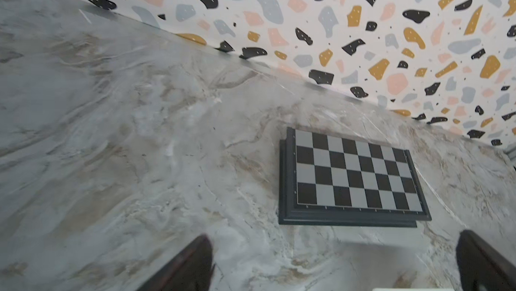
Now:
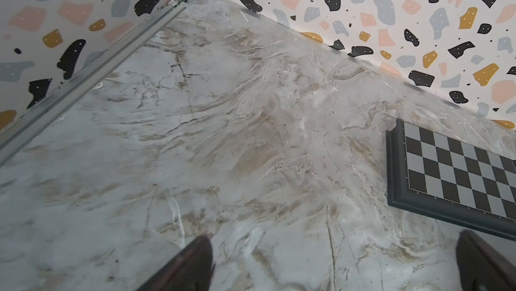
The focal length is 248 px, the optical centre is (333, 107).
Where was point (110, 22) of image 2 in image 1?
out of view
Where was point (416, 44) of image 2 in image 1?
[310, 43]
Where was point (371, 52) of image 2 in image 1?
[265, 53]
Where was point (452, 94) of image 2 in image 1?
[353, 90]
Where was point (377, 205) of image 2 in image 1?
[266, 227]
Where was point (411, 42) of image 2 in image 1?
[304, 41]
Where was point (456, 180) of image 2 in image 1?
[349, 182]
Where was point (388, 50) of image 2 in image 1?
[282, 50]
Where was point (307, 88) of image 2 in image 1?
[180, 103]
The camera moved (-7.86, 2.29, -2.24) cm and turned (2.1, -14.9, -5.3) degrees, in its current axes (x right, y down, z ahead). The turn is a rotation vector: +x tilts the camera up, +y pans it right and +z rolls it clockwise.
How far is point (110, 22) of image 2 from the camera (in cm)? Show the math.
Match in image 1: out of view, so can't triangulate
Depth ≈ 38.7 cm
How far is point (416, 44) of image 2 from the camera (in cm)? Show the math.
Match in image 1: (310, 43)
Lens distortion: small
Without the rotation = (310, 43) rotated by (-2.1, 14.9, 5.3) degrees = (380, 53)
Parallax in x = 380 − 416 = -36 px
Pixels from centre = 380 − 333 = 47 px
Depth = (focal length × move right − pixels from centre × move ahead) ÷ parallax = (248 × (-7.86) − 47 × (-2.24)) ÷ (-36) = (-1949.28 − (-105.28)) ÷ (-36) = -1844 ÷ (-36) = 51.2 cm
